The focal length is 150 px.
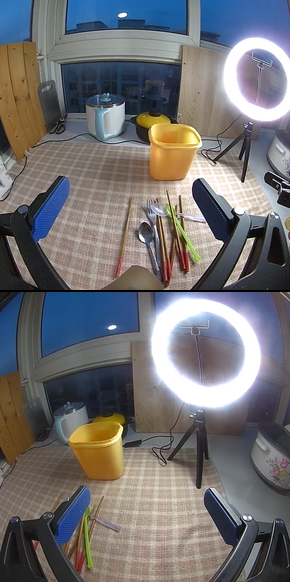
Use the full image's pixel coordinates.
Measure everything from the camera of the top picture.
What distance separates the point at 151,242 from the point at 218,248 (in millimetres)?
168

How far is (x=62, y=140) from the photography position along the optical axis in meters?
0.57

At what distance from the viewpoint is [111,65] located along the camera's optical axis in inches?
25.08

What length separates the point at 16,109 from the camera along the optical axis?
38.7 centimetres

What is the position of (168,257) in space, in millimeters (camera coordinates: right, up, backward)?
(57, -239, -247)

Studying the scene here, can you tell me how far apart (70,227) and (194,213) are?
0.31 meters

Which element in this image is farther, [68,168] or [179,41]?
[179,41]

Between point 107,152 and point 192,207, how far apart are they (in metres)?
0.35

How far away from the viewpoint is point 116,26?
0.50 m

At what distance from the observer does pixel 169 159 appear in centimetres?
39.2

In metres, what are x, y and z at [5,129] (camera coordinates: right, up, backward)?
(-0.474, 0.045, -0.339)

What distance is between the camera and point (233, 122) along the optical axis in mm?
672

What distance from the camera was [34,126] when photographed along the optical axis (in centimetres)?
51.0

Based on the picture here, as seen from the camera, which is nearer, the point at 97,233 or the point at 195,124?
the point at 97,233

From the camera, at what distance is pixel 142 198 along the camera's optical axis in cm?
38.6

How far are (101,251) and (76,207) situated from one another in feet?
0.45

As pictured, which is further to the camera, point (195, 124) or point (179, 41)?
point (195, 124)

